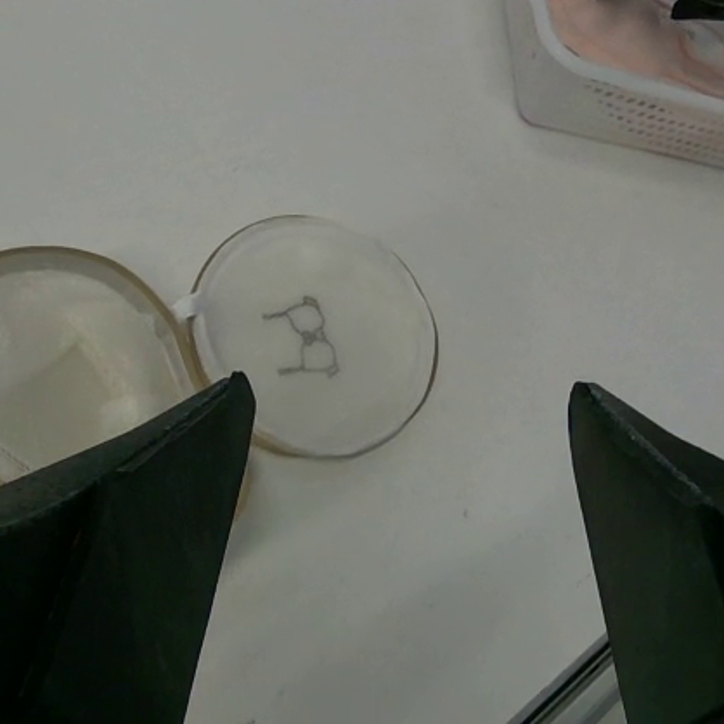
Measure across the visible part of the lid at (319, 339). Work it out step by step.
True size ≈ 16.8 cm
Opposite edges: (237, 232), (393, 435)
Size in pixels = √((393 - 237)² + (435 - 232)²) = 256 px
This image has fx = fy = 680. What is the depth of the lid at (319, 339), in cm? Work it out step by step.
Depth = focal length · true size / size in pixels = 680 · 16.8 / 256 = 44.6 cm
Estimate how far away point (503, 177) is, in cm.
55.4
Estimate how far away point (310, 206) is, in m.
0.476
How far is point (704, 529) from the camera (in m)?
0.076
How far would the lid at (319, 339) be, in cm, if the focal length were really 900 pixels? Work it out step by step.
Depth = focal length · true size / size in pixels = 900 · 16.8 / 256 = 59.1 cm
